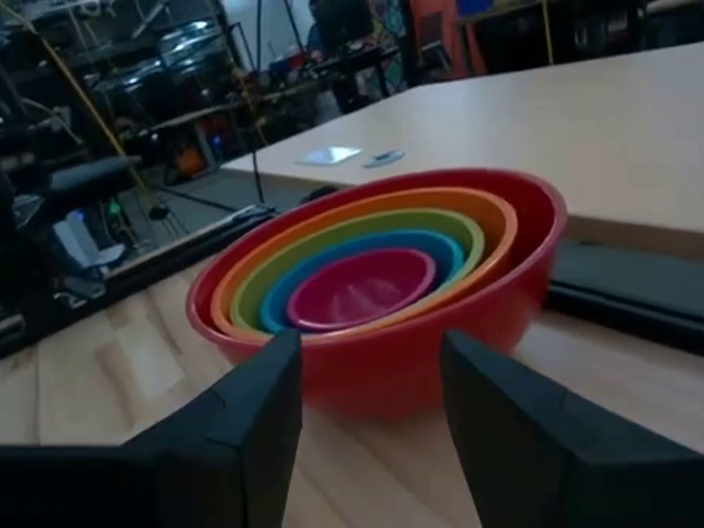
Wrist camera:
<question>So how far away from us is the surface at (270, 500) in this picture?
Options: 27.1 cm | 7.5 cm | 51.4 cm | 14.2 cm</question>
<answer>7.5 cm</answer>
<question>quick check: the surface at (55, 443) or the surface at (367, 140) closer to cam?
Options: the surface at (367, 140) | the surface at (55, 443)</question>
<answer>the surface at (55, 443)</answer>
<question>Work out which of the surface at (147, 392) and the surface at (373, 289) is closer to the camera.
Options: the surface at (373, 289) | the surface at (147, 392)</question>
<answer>the surface at (373, 289)</answer>
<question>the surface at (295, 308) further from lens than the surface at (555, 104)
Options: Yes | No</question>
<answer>No</answer>
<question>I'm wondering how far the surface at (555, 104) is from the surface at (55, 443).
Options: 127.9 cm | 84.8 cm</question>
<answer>84.8 cm</answer>
